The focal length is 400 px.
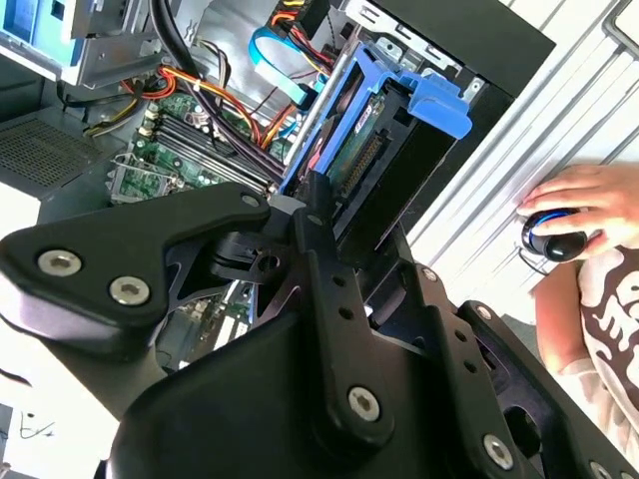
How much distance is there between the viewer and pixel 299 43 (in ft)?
0.912

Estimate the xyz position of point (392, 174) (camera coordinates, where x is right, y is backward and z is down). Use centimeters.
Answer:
(2.3, -12.0, -1.9)

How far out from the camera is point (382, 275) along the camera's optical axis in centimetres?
13.0

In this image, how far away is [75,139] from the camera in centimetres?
39.9

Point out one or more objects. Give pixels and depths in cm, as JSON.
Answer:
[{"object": "disk", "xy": [364, 140], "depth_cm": 13.1}]

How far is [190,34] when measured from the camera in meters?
0.336

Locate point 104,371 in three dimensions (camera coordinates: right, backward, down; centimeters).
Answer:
(-3.5, -6.4, 2.2)

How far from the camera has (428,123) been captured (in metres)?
0.112

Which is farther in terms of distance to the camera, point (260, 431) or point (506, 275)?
point (506, 275)

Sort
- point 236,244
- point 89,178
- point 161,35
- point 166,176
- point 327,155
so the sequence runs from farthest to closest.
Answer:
1. point 166,176
2. point 89,178
3. point 161,35
4. point 327,155
5. point 236,244

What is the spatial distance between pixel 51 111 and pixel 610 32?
1.854 feet

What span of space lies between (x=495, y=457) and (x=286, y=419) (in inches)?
1.43

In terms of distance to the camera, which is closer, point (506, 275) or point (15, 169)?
point (15, 169)

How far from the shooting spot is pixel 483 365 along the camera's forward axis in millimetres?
88

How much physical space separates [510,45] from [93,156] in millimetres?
376

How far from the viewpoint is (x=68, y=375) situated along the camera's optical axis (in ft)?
0.204

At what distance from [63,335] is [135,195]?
43.8cm

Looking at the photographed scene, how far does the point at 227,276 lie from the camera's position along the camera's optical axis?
0.108 meters
